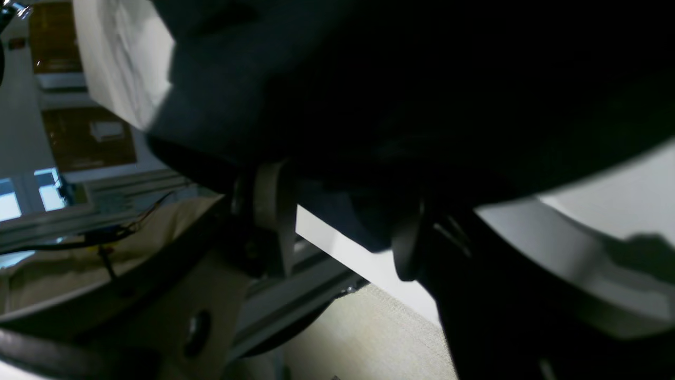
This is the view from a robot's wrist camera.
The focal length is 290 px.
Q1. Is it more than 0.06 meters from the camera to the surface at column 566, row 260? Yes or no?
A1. yes

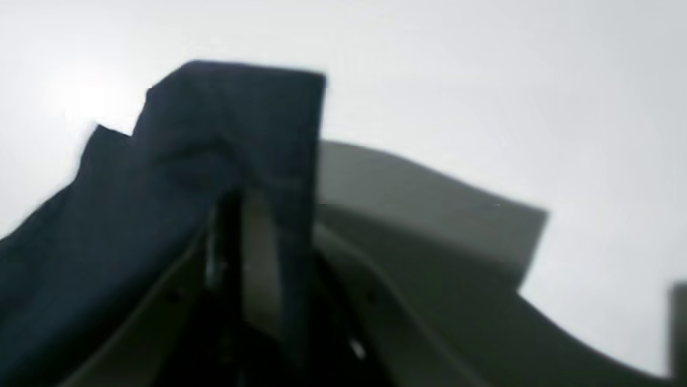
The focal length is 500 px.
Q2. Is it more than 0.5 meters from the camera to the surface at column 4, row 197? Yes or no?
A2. no

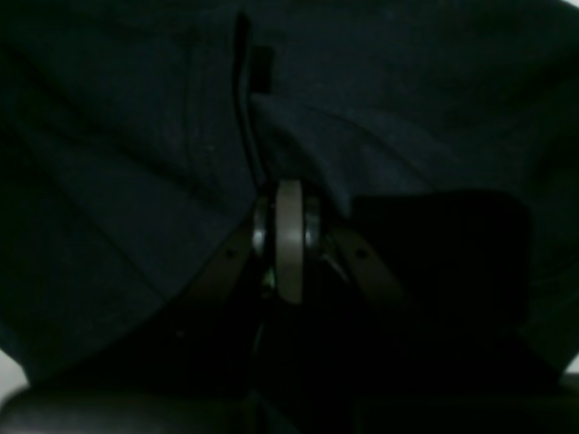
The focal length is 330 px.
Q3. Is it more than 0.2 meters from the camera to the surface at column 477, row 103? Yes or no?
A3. no

